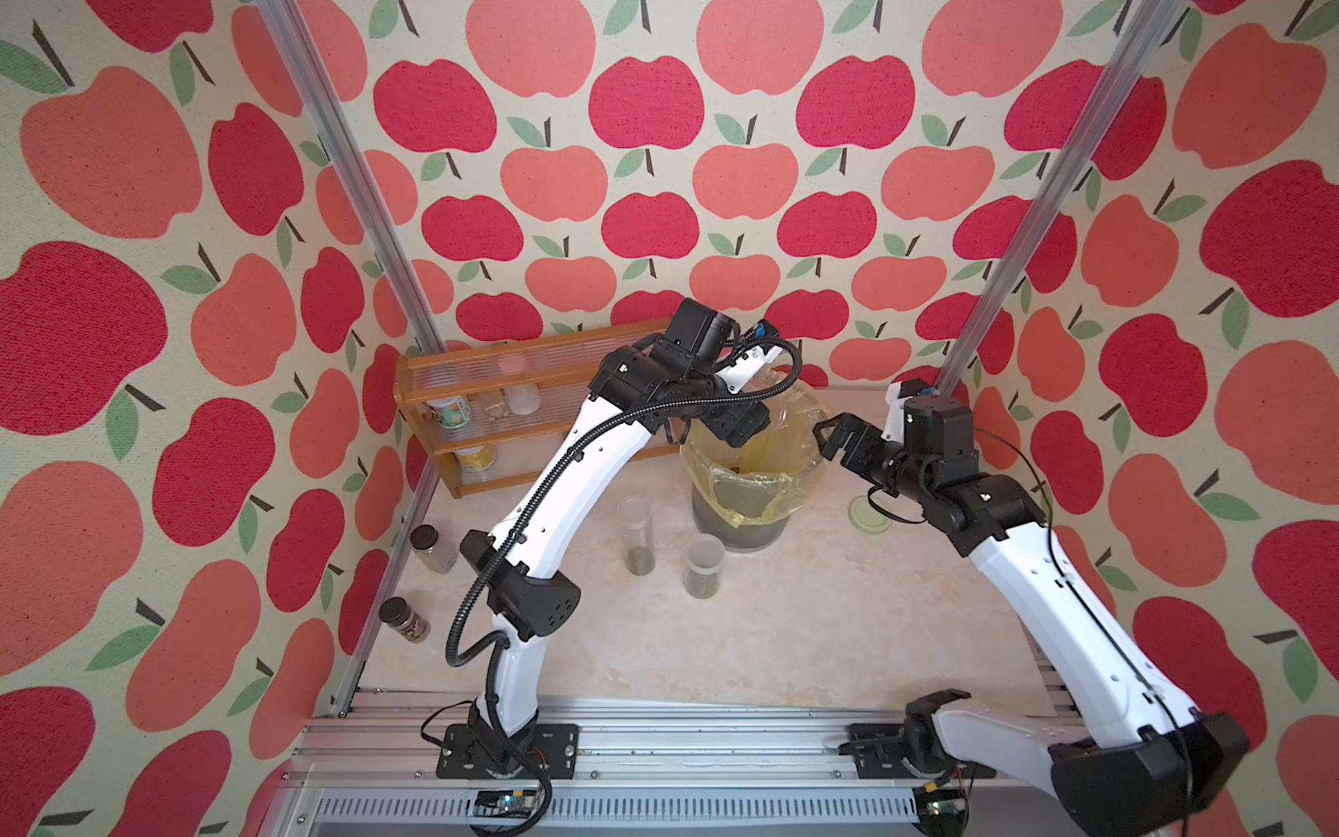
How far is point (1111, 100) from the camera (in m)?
0.772
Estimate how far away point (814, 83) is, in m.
0.810
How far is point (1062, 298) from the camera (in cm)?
87.9
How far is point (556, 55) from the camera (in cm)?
77.2
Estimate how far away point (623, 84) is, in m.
0.804
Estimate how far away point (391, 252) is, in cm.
96.6
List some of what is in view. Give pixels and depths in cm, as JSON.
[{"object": "short clear jar with beans", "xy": [704, 567], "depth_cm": 82.7}, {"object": "white printed cup on shelf", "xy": [451, 413], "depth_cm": 93.0}, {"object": "yellow can on shelf", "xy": [475, 463], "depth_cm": 104.4}, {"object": "white bottle on shelf", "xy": [522, 396], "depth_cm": 96.7}]
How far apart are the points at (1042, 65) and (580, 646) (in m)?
1.162
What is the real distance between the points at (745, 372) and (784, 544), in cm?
46.6
